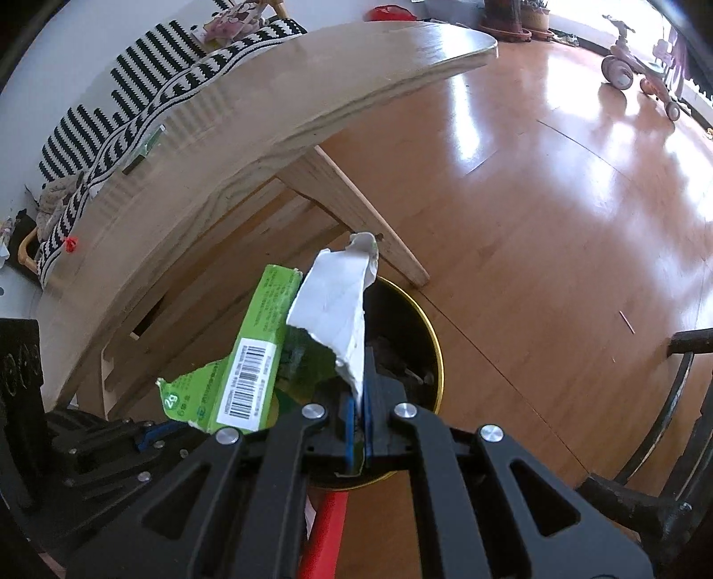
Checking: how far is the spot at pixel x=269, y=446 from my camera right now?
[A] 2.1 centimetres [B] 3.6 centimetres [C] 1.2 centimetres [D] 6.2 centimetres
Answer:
[D]
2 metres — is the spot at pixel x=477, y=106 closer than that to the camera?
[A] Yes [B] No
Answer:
[A]
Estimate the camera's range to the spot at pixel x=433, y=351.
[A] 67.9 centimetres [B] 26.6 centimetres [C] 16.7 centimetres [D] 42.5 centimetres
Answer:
[B]
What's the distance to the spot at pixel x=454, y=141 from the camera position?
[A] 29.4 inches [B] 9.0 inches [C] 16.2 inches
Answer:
[A]
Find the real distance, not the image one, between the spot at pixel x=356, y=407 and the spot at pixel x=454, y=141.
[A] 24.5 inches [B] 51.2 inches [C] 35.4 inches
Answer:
[C]
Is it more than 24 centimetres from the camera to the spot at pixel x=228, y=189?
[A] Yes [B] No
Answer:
[B]
